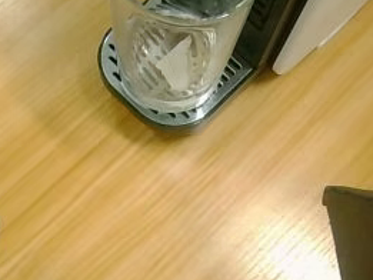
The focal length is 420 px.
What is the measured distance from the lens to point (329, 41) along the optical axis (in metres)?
0.34

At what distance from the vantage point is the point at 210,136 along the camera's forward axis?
0.30 metres

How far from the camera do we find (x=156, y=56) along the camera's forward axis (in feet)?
0.74

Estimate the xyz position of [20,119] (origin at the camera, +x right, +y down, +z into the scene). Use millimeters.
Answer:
(-110, -14, 286)

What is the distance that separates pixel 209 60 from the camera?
0.780 feet

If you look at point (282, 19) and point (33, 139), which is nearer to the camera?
point (282, 19)

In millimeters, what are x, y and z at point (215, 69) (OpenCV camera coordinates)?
(15, -37, 251)

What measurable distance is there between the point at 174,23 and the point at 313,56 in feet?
0.54

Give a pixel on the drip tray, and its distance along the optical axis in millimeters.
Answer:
(144, 109), 271 millimeters

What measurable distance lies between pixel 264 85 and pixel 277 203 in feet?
0.28

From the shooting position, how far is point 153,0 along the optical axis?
0.30 m

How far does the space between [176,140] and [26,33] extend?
0.424ft

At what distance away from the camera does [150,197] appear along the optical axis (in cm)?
27.5

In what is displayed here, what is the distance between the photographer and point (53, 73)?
0.30 meters

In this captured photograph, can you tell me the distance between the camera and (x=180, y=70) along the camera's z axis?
0.24 meters

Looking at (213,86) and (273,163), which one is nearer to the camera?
(213,86)

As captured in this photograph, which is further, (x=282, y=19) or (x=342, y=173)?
(x=342, y=173)

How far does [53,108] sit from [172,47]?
0.11 meters
